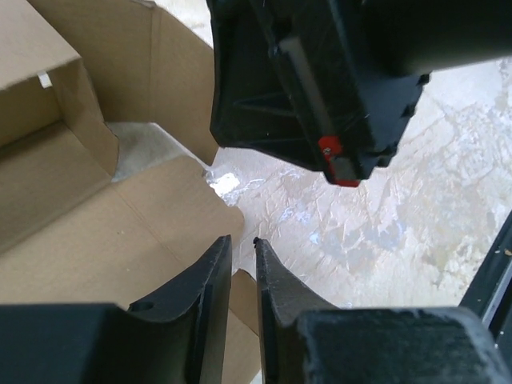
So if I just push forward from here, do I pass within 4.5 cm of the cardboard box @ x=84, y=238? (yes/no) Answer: No
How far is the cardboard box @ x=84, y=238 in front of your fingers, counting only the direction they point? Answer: 1.8 cm
